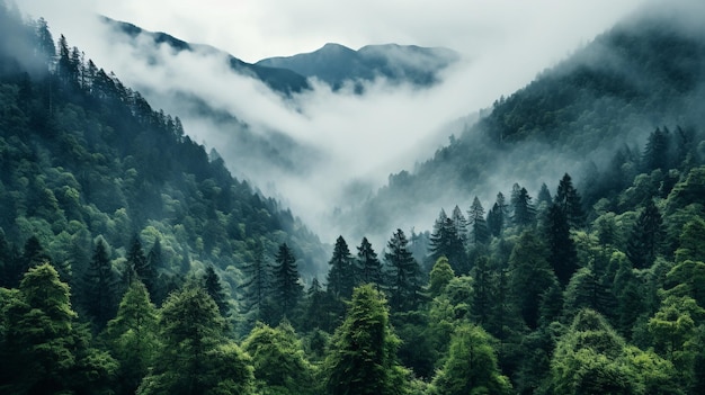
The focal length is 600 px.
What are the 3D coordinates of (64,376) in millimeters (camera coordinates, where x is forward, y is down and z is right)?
(61625, 18376, -29529)

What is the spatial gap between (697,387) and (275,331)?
45.0 m

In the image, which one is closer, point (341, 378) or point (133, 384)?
point (341, 378)

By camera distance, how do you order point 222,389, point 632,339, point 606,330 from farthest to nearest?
1. point 632,339
2. point 606,330
3. point 222,389

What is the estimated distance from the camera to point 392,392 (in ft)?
183

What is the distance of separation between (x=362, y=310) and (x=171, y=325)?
58.2 ft

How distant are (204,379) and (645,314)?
2194 inches

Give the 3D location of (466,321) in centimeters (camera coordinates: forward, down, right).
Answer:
(7725, 1594, 1470)

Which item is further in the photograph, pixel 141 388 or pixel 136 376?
pixel 136 376

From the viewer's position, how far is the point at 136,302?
75.9 meters

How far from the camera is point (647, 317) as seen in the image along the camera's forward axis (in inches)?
2980

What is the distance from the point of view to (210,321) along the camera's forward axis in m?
56.8

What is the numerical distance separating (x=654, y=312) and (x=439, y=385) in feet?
105

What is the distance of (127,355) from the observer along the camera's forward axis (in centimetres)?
6962

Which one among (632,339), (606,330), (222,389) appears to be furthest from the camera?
(632,339)

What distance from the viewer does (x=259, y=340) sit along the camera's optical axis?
226ft

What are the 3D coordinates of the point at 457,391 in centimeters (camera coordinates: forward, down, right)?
(6391, 2061, 1121)

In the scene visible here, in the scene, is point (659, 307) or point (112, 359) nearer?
point (112, 359)

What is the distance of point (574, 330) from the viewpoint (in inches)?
2601

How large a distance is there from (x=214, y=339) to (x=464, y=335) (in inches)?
1059

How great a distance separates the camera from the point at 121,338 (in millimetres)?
71062

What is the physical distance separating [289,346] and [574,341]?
31.2 meters

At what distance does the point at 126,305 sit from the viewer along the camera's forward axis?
247ft
